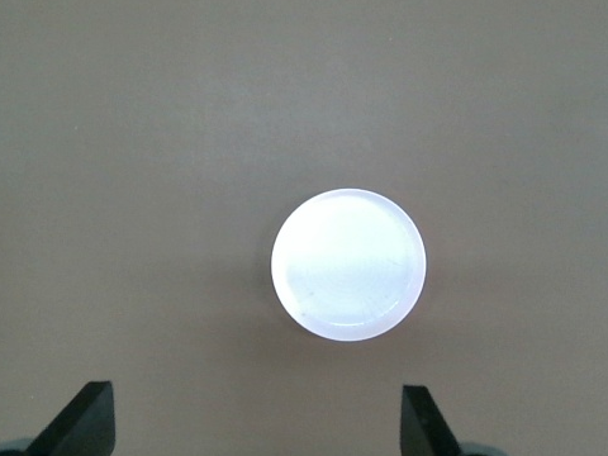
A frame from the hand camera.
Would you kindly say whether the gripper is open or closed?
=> It is open.
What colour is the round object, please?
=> White.
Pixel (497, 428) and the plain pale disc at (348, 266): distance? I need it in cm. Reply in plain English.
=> I get 28.3 centimetres.
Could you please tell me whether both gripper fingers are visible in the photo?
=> Yes, both are visible.
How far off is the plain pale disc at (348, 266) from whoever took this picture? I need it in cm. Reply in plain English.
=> Approximately 60.6 centimetres.
